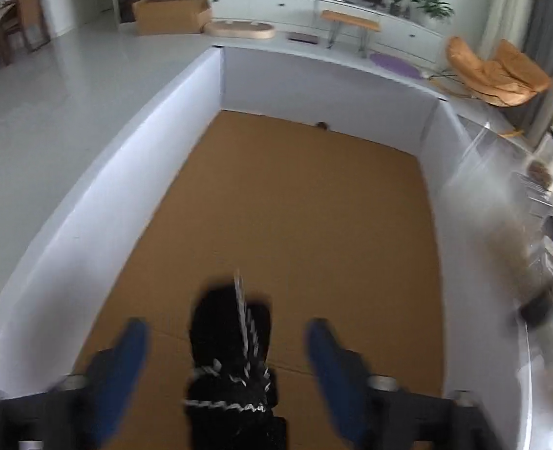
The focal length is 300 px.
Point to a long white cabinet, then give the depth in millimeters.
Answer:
(292, 7), 2212 millimeters

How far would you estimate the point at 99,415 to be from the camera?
0.06m

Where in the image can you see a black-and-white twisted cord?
(245, 332)

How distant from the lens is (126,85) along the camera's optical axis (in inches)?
63.29

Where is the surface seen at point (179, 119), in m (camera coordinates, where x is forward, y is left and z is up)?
(0.312, 0.105, 0.121)

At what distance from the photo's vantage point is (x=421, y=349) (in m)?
0.23

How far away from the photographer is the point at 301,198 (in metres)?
0.33

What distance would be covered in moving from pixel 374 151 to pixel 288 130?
123 mm

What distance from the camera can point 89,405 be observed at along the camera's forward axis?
5.8 cm

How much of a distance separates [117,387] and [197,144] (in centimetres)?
33.6

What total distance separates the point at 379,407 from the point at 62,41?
13.212 feet

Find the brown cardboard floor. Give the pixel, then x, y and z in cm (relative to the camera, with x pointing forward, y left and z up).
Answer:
[305,225], at (30.3, -2.9, -0.1)

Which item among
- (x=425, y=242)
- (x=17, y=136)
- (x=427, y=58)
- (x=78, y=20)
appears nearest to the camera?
(x=425, y=242)

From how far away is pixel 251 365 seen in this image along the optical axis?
107 millimetres

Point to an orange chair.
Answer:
(496, 73)

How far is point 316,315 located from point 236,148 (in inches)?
8.95

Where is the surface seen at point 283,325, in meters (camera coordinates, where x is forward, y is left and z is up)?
(0.236, -0.007, -0.081)

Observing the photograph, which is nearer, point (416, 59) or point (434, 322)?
point (434, 322)

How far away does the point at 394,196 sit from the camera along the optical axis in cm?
34.9

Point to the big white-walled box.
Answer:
[75,220]

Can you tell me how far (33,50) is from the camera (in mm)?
2307

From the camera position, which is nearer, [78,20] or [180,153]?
[180,153]
